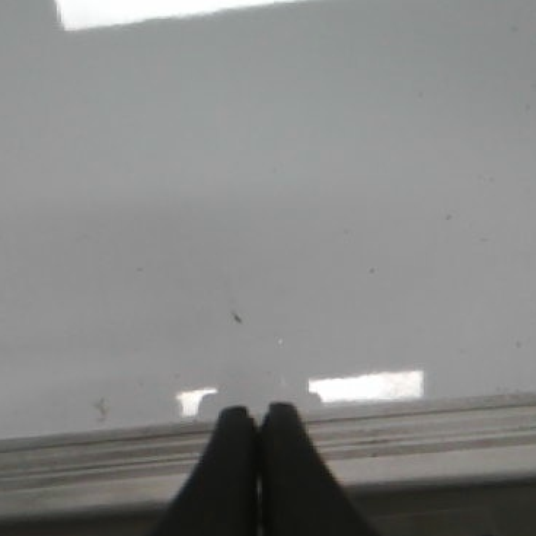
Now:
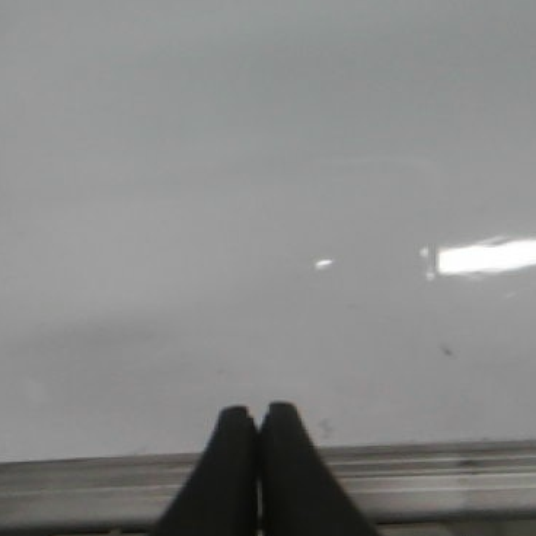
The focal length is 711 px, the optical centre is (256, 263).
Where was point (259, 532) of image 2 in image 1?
on the gripper
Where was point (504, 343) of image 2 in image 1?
[299, 310]
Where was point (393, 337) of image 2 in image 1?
[186, 305]
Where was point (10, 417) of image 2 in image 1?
out of view
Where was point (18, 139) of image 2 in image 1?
out of view
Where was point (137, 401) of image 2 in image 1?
out of view
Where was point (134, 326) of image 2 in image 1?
out of view
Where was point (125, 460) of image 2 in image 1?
out of view
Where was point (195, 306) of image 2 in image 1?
out of view
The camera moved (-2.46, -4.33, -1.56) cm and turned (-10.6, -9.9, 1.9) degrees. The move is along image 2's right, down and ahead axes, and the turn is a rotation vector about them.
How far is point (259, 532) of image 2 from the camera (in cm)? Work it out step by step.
In image 1: it moves with the camera, so can't triangulate
Depth ≈ 8.8 cm
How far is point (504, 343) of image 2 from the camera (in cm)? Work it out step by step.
In image 1: (299, 310)
Lens distortion: small
With the camera's turn undone = (299, 310) rotated by (10.6, 9.9, -1.9) degrees = (425, 174)
Parallax in y = 174 - 343 = -169 px
Pixels from centre = 174 - 263 = -89 px
Depth = (focal length × move down - pixels from centre × move ahead) / parallax = (711 × (-4.33) - (-89) × (-1.56)) / (-169) = (-3078.63 - 138.84) / (-169) = -3217.47 / (-169) = 19.0 cm
